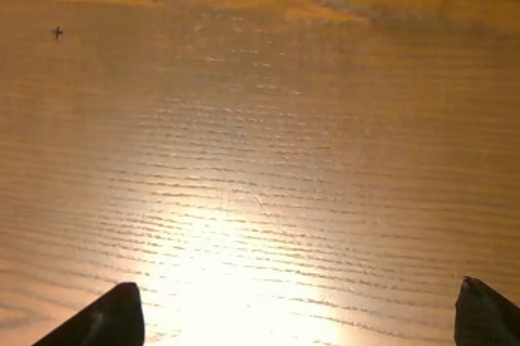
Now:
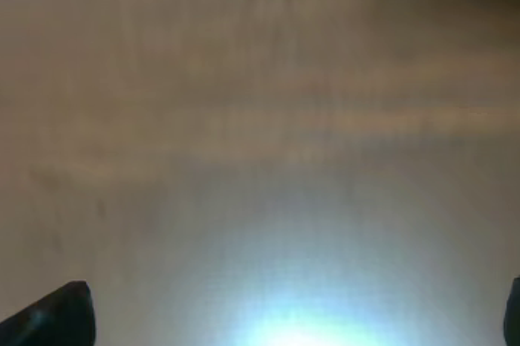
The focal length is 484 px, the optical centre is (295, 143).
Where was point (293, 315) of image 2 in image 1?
[260, 193]
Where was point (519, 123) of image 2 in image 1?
out of view
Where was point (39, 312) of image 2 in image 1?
on the gripper
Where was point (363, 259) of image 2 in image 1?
[346, 146]
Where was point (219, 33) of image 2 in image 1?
out of view
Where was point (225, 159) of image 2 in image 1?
[213, 12]
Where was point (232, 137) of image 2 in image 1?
out of view
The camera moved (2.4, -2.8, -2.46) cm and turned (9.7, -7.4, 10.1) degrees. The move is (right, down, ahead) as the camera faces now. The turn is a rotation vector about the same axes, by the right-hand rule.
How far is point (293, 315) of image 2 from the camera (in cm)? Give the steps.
Match in image 1: (260, 193)
Lens distortion: small
Without the rotation = (260, 193) rotated by (-9.7, 7.4, -10.1) degrees = (339, 278)
Parallax in x = 339 - 293 = 46 px
Pixels from centre = 339 - 295 = 44 px
Depth = (focal length · move right - pixels from centre · move ahead) / parallax = (484 · 2.4 - 44 · (-2.46)) / 46 = (1161.6 - (-108.24)) / 46 = 1269.84 / 46 = 27.6 cm
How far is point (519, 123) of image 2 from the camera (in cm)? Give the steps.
Match in image 1: out of view, so can't triangulate
Depth by eye ≈ 25.0 cm
